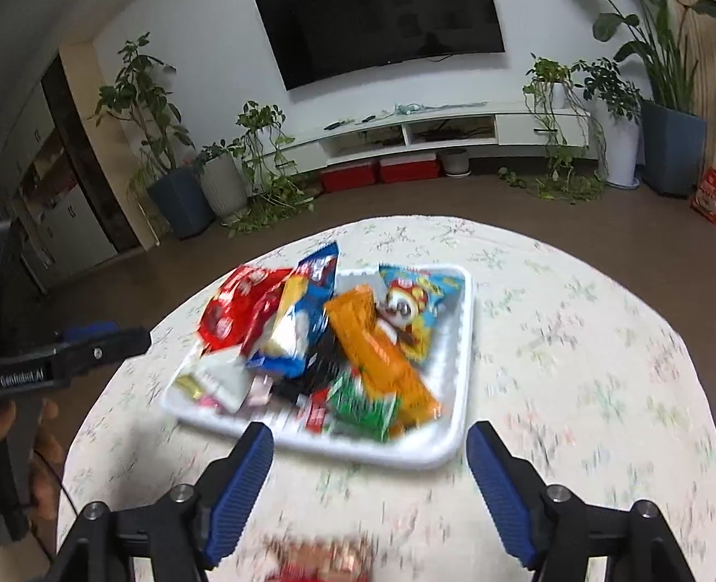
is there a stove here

no

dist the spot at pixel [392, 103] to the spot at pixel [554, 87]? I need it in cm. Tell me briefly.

Around 96.4 centimeters.

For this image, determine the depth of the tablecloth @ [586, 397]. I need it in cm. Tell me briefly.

18.4 centimeters, roughly.

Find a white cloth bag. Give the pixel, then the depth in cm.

I can't spot any white cloth bag.

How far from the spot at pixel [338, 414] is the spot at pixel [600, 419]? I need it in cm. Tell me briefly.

17.7 centimeters

